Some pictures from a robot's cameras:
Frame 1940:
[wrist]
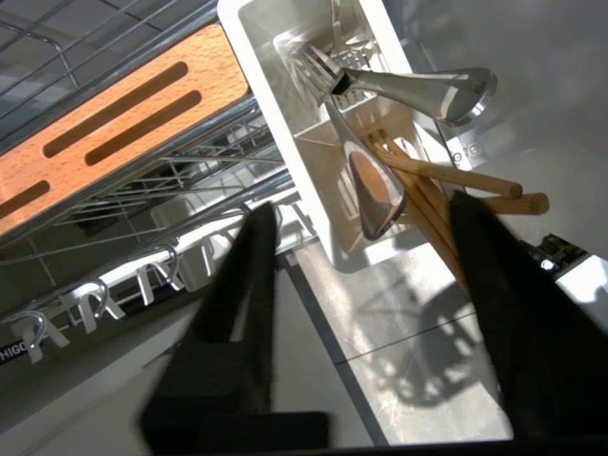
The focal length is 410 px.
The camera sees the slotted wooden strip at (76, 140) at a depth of 27.3 centimeters.
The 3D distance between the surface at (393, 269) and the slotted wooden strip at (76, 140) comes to 59.6 centimeters.
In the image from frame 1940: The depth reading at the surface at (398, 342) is 79.2 centimeters.
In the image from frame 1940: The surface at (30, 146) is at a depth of 28.0 centimeters.
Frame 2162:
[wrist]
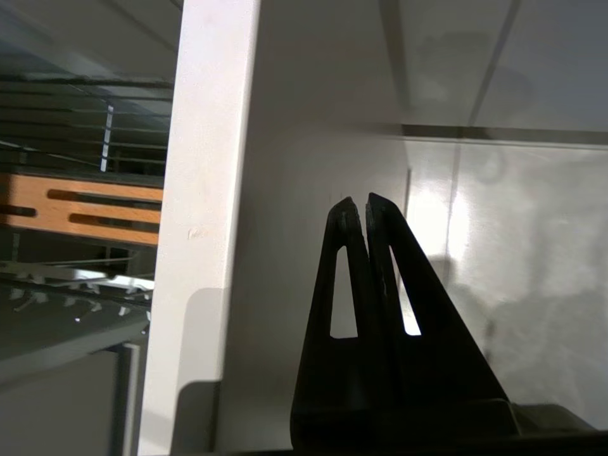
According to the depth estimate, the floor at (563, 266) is 70.9 centimeters from the camera.
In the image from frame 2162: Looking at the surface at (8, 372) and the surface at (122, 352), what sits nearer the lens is the surface at (8, 372).
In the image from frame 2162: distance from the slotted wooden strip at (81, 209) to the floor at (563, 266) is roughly 75.0 centimeters
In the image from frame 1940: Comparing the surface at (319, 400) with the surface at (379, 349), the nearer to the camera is the surface at (319, 400).
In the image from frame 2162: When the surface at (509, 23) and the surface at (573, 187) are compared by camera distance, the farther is the surface at (573, 187).
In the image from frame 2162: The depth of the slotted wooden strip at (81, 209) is 34.5 centimeters.
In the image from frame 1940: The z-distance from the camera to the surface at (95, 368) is 35.6 centimeters.
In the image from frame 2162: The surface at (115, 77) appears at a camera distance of 41.3 centimeters.
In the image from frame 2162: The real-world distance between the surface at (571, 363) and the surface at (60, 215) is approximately 81.2 centimeters.
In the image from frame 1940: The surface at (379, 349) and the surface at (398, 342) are 4.2 centimeters apart.
